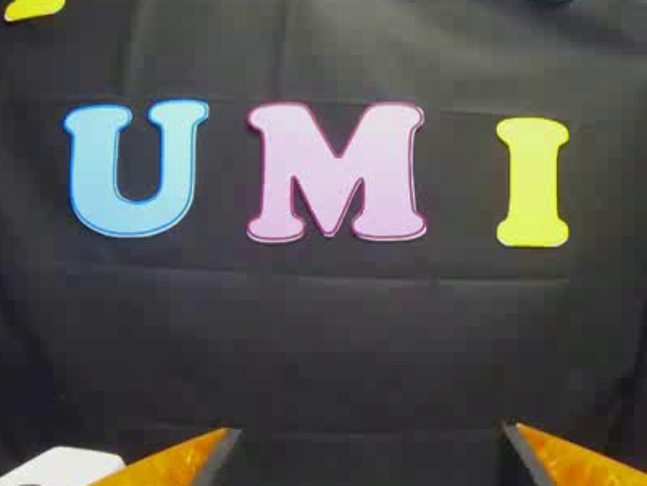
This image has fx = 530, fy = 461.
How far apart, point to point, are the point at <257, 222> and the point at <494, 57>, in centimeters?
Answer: 64.4 cm
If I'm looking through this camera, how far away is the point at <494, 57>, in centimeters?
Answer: 103.3 cm
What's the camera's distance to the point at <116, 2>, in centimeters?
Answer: 107.0 cm
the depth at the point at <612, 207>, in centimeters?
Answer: 100.7 cm
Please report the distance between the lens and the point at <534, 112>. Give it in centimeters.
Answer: 102.3 cm
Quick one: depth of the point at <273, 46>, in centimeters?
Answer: 105.4 cm
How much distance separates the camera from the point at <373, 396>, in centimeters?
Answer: 101.8 cm
